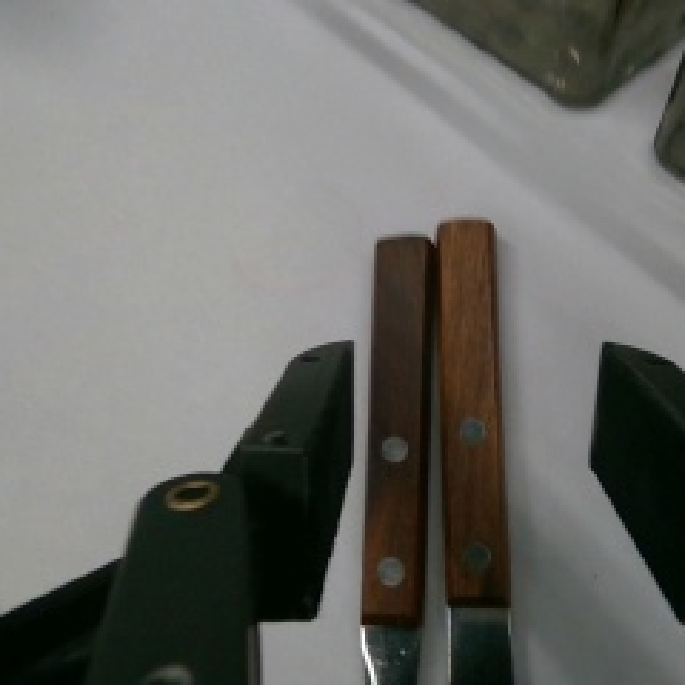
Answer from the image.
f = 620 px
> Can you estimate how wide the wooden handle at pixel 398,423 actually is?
Around 1.3 centimetres across.
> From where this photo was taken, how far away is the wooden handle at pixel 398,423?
It's 14.3 centimetres away.
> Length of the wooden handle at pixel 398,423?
Looks like 9.2 centimetres.
